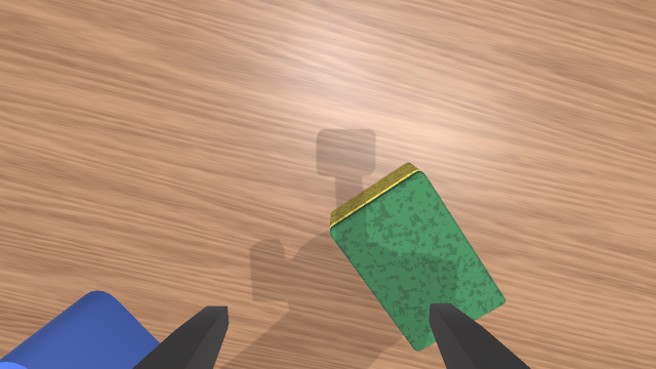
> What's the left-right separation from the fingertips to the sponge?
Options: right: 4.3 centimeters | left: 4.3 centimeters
right: 4.3 centimeters
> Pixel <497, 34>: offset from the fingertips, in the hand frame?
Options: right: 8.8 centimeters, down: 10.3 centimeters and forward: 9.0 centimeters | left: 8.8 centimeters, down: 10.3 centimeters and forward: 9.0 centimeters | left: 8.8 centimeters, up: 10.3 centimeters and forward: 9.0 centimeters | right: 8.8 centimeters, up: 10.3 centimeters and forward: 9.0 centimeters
right: 8.8 centimeters, up: 10.3 centimeters and forward: 9.0 centimeters
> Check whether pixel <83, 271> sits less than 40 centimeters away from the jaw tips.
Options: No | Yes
Yes
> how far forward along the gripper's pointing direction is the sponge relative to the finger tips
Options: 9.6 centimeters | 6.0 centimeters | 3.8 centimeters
6.0 centimeters
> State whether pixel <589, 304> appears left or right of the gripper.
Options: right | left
right
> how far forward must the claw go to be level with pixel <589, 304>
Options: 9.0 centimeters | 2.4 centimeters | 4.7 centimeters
9.0 centimeters
